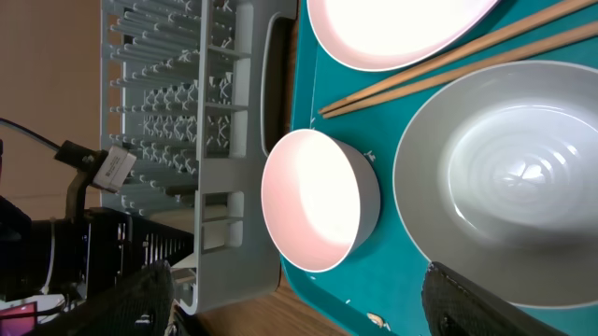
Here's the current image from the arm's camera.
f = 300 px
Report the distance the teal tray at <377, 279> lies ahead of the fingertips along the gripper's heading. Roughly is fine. 5 in ahead.
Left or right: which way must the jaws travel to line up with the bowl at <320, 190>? Right, I think.
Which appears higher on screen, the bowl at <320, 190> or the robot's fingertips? In the photo, the bowl at <320, 190> appears higher than the robot's fingertips.
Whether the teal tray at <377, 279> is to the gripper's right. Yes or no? Yes.
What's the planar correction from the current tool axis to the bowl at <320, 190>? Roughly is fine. Shift 1 in right and 3 in down.
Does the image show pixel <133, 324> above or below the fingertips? Pixel <133, 324> appears below the fingertips in the image.
